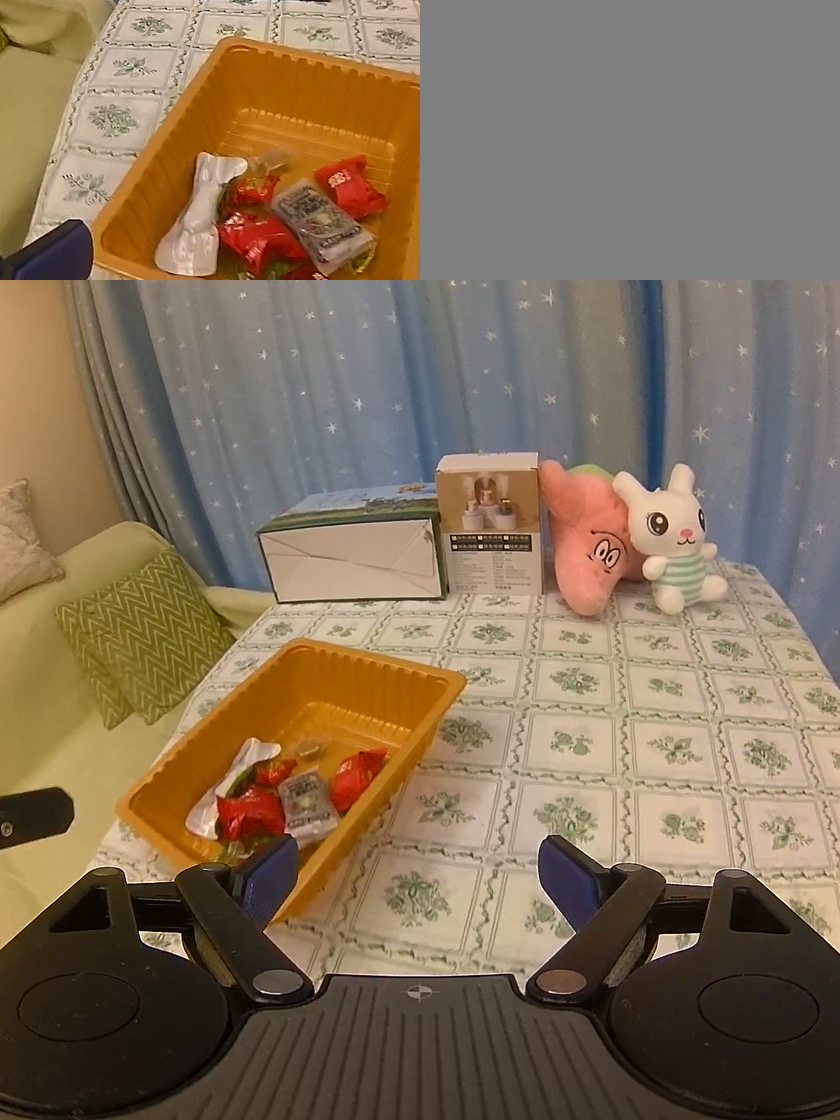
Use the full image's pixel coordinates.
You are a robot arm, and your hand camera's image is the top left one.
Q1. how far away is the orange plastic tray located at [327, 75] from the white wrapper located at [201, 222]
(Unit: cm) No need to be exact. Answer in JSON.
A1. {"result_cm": 19}

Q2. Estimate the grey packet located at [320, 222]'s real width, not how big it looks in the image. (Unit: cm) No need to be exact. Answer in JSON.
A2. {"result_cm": 4}

